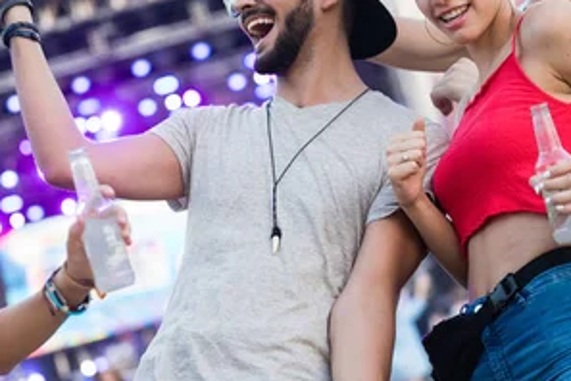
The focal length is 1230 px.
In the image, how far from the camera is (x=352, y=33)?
312cm

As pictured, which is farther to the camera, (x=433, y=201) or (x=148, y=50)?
(x=148, y=50)

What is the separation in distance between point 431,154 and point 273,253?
453mm

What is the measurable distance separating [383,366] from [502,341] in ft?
0.87

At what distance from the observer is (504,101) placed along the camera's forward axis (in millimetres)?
2560

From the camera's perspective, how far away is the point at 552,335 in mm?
2364

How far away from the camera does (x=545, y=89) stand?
254cm

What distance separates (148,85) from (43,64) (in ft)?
33.3

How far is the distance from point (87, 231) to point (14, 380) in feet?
47.5

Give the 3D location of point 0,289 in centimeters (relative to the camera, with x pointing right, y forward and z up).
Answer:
(-355, 1525, -124)

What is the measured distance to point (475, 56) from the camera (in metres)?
2.85

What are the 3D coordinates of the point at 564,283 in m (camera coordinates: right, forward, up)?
(0.54, 2.40, -0.18)

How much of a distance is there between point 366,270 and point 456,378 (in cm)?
29

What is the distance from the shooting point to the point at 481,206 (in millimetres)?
2559

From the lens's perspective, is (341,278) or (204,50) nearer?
(341,278)

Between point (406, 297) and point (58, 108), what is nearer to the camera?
point (58, 108)

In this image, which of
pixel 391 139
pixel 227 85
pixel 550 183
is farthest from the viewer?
pixel 227 85

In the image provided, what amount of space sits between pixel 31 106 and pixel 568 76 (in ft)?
3.78

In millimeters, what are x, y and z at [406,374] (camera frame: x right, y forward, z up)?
(1231, 12619, -1870)

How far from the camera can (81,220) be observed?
235cm

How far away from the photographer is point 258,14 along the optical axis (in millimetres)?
2942

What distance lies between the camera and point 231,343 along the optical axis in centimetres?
259

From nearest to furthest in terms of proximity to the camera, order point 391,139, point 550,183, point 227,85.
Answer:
1. point 550,183
2. point 391,139
3. point 227,85
